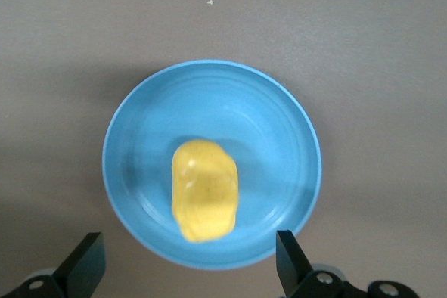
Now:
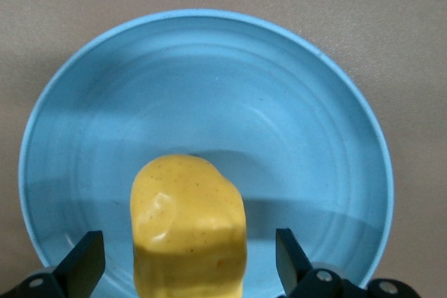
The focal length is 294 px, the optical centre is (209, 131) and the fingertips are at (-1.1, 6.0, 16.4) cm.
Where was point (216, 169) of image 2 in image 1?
[220, 149]
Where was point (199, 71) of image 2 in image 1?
[211, 91]
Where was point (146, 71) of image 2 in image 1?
[179, 90]
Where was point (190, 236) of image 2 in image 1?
[207, 182]
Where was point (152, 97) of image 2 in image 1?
[182, 106]
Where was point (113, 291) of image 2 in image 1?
[151, 228]
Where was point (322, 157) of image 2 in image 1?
[284, 144]
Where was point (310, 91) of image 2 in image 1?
[276, 105]
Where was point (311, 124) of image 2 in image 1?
[277, 124]
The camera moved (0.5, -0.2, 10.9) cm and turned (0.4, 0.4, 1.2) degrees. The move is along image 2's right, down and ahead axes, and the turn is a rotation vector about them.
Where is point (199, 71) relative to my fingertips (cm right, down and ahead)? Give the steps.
Same point in image 1: (211, 91)
Lens distortion: small
Without the rotation = (211, 91) rotated by (-0.4, -0.4, -1.2) degrees = (208, 93)
Shift in y = 93 - 71 = 22 px
Pixels from centre = 93 - 131 = -38 px
Depth = (focal length × move down - pixels from centre × move ahead) / shift = (294 × (-0.2) - (-38) × 10.9) / 22 = (-58.8 - (-414.2)) / 22 = 355.4 / 22 = 16.2 cm
Right of the camera = (x - centre x) × depth / focal length = (199 - 209) × 16.2 / 294 = -0.6 cm
Down from the camera = (y - centre y) × depth / focal length = (71 - 131) × 16.2 / 294 = -3.3 cm
From the fingertips = (right, down, depth) - fingertips = (-0.6, -3.3, 16.2) - (-1.1, 6.0, 16.4) = (0.5, -9.3, -0.2) cm
Between the fingers? no
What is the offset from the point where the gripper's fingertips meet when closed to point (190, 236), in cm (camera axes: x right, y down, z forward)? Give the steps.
Same point in image 1: (207, 182)
Lens distortion: small
Without the rotation = (207, 182) rotated by (-0.4, -0.4, -1.2) degrees = (206, 184)
Shift in y = 184 - 236 = -52 px
Pixels from centre = 184 - 131 = 53 px
Depth = (focal length × move down - pixels from centre × move ahead) / shift = (294 × (-0.2) - 53 × 10.9) / (-52) = (-58.8 - 577.7) / (-52) = -636.5 / (-52) = 12.2 cm
Right of the camera = (x - centre x) × depth / focal length = (190 - 209) × 12.2 / 294 = -0.8 cm
Down from the camera = (y - centre y) × depth / focal length = (236 - 131) × 12.2 / 294 = 4.4 cm
From the fingertips = (right, down, depth) - fingertips = (-0.8, 4.4, 12.2) - (-1.1, 6.0, 16.4) = (0.3, -1.6, -4.2) cm
Between the fingers? no
